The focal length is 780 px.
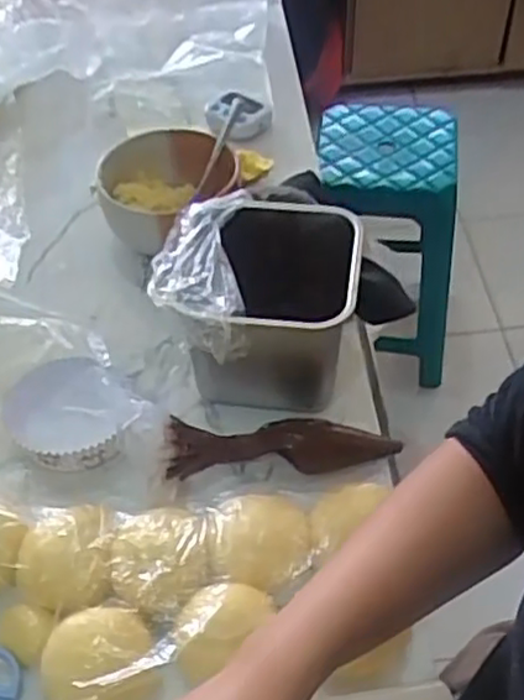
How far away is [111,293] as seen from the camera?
2.446 feet

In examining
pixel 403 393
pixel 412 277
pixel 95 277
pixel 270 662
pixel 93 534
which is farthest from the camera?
pixel 412 277

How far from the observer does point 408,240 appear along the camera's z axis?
183.1 centimetres

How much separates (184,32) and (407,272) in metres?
0.94

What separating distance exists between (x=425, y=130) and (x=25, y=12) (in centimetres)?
79.9

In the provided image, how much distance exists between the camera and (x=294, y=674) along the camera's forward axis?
31.9cm

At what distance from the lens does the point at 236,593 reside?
18.83 inches

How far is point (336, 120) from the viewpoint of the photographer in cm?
159.6

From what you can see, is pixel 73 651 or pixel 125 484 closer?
pixel 73 651

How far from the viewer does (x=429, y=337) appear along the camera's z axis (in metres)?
1.79

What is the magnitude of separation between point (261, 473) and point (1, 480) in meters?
0.20

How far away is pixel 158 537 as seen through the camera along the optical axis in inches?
19.95

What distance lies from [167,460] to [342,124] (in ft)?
3.75

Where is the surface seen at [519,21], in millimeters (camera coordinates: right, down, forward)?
(692, -843, 2316)

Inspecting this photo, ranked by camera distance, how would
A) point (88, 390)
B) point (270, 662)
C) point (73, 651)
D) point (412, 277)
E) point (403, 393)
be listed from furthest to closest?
point (412, 277)
point (403, 393)
point (88, 390)
point (73, 651)
point (270, 662)

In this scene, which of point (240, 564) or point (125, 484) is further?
point (125, 484)

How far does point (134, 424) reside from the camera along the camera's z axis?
1.849ft

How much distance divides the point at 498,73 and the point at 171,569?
2164 mm

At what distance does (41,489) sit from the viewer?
0.59 metres

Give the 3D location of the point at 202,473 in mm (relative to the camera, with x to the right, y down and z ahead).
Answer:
(-46, 96, 594)

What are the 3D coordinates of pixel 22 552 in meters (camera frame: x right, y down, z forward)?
(-0.160, 0.136, 0.505)

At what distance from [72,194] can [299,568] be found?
0.55m

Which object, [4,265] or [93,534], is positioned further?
[4,265]
